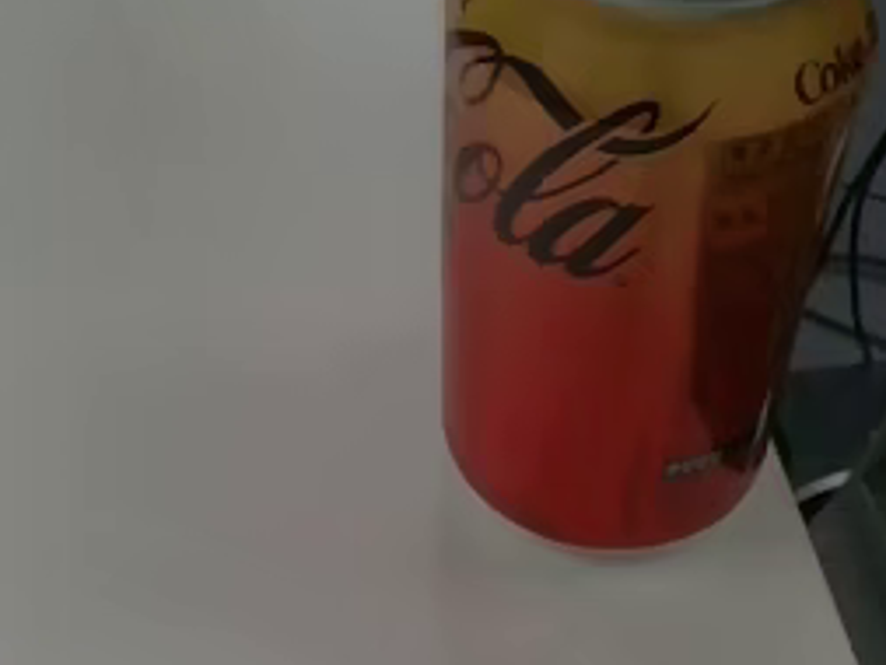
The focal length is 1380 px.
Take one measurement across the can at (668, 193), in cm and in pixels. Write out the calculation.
Actual size ≈ 6.2 cm
Opposite edges: (445, 131), (819, 235)
Size in the image = √((819 − 445)² + (235 − 131)²) = 388 px
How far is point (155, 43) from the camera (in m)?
0.392
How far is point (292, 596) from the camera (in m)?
0.263
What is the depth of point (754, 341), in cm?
22.9
